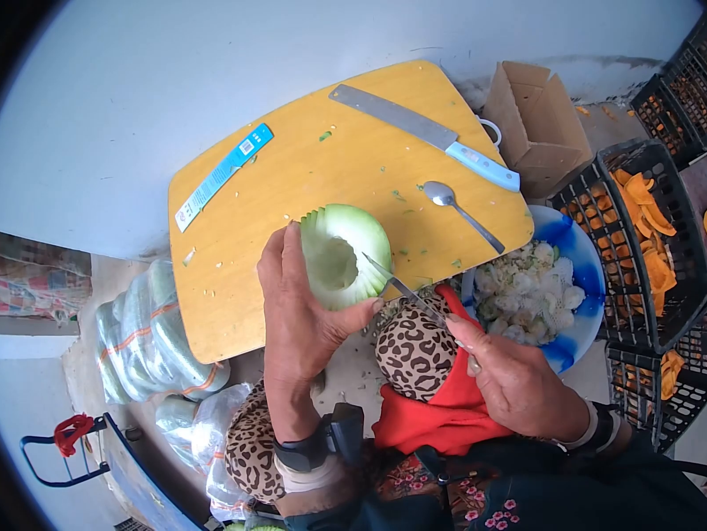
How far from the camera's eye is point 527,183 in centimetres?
51.8

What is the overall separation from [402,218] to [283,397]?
0.271 metres

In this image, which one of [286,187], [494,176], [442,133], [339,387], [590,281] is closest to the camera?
[494,176]

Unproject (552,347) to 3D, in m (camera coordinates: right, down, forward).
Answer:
(0.462, 0.192, 0.490)

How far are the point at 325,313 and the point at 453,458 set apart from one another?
0.709 feet

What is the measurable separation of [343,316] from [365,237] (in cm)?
8.1

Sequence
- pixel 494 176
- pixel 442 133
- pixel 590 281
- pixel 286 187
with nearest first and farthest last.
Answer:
1. pixel 494 176
2. pixel 442 133
3. pixel 286 187
4. pixel 590 281

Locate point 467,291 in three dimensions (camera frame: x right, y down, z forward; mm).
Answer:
(219, 50, 489)

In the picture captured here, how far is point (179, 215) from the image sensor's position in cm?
44.9

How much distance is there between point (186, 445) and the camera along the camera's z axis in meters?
0.573

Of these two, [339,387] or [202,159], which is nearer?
[202,159]

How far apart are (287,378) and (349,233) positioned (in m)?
0.149

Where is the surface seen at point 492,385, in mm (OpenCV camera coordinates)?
(113, 101, 189)

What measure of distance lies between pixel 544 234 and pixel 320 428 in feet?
2.089

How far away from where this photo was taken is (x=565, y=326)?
493 mm

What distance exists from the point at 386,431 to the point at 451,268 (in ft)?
0.759

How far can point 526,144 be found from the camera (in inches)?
15.09

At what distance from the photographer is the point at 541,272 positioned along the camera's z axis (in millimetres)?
525

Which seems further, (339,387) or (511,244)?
(339,387)

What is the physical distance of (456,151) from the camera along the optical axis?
13.59 inches

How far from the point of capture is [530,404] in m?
0.156

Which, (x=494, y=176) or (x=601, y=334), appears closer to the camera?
(x=494, y=176)

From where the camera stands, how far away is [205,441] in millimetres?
484
